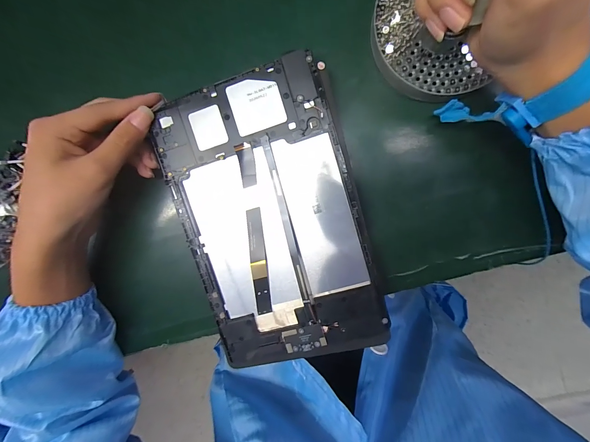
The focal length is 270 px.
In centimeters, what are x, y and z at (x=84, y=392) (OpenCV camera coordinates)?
(-20.4, 16.6, 26.2)

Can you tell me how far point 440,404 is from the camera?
22.3 cm

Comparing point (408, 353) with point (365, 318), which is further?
point (408, 353)

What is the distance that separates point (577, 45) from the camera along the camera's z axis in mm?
141

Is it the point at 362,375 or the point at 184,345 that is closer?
the point at 362,375

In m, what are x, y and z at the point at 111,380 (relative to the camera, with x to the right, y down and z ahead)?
(-0.191, 0.166, 0.280)

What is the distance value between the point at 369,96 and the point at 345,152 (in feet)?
0.19

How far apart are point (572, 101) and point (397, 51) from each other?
0.12 meters

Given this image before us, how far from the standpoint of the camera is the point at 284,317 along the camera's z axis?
0.24 m

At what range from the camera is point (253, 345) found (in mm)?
246

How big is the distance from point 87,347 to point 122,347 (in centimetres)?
3.8

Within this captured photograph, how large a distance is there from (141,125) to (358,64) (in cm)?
19.0

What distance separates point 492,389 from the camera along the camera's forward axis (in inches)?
8.85

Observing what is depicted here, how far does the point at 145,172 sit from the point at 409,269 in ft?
0.83

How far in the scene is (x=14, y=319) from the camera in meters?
0.22

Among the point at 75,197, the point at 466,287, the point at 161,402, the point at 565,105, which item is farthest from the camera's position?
the point at 161,402

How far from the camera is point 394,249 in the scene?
24.2 centimetres

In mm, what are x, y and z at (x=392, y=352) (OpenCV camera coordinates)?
(107, 144, 297)

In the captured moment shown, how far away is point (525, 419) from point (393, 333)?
0.13 m

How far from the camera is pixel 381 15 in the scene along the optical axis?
21.0 centimetres

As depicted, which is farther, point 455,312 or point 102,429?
point 455,312

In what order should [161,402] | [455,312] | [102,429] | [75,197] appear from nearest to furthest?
[75,197] < [102,429] < [455,312] < [161,402]

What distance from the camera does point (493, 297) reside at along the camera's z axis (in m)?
0.97
